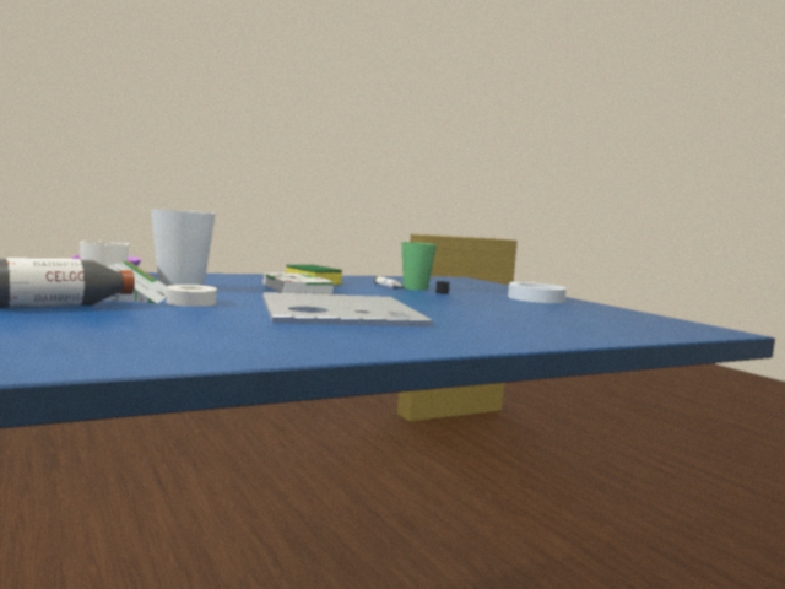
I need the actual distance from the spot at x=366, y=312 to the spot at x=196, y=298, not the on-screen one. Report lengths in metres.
Approx. 0.212 meters.

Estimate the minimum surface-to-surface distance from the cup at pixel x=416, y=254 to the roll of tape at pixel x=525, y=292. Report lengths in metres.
Approx. 0.142 meters.

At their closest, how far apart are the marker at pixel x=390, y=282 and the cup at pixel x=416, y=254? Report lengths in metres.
Approx. 0.016 meters.

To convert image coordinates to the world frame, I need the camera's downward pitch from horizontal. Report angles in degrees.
Approx. 7°.

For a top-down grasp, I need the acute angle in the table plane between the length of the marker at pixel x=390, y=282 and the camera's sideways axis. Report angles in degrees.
Approx. 61°.

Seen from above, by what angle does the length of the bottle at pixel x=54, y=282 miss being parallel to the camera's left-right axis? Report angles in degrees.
Approx. 37°.

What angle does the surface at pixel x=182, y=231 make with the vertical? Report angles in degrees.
Approx. 7°.

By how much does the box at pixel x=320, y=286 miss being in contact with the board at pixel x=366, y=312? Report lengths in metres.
Approx. 0.048 meters.

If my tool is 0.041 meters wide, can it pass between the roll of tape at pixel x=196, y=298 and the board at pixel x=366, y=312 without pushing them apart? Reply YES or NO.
YES.

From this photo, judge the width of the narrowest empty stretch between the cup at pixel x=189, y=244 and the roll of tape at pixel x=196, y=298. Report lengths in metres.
Approx. 0.082 meters.

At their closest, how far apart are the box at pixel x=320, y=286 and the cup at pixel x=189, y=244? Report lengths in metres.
Approx. 0.104 meters.

